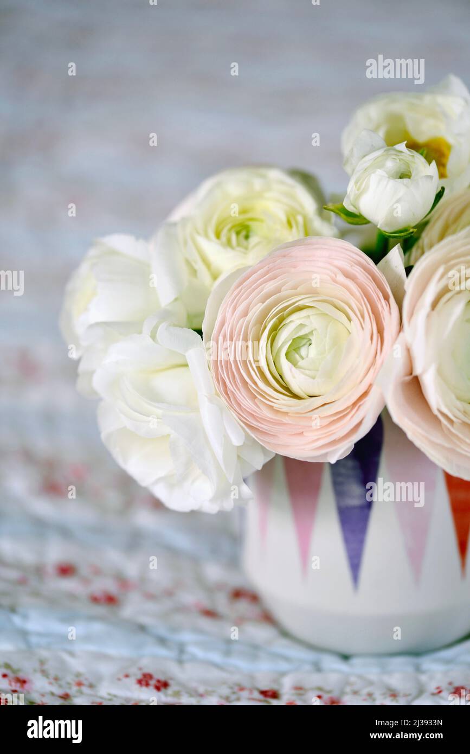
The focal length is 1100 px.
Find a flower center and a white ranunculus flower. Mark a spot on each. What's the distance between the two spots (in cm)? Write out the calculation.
Flower center: at (310, 351), depth ≈ 32.3 cm
White ranunculus flower: at (173, 419), depth ≈ 33.1 cm
Offset in the image plane ≈ 4.5 cm
Depth offset = 33.1 − 32.3 = 0.8 cm
Distance = √(offset in the image plane² + depth offset²) = √(4.5² + 0.8²) = 4.6 cm
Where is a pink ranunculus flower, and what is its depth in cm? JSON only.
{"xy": [304, 345], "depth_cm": 32.7}
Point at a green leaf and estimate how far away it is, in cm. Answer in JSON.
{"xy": [346, 215], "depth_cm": 33.7}
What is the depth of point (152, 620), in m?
0.427
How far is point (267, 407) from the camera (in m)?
0.325
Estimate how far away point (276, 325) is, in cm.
32.7
